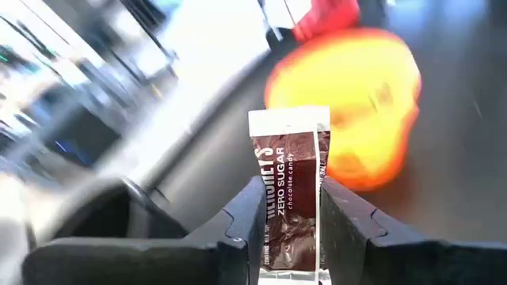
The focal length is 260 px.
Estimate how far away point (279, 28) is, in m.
0.630
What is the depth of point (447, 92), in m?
0.334
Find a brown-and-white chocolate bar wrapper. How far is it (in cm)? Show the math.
Location: (289, 131)
Edges: (288, 108), (294, 270)
Span in pixels = √((294 − 288)² + (270 − 108)²) = 162 px
True span ≈ 6.1 cm
Distance = focal length × true span ÷ span in pixels = 260 × 6.1 ÷ 162 = 9.8 cm
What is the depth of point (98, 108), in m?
3.047
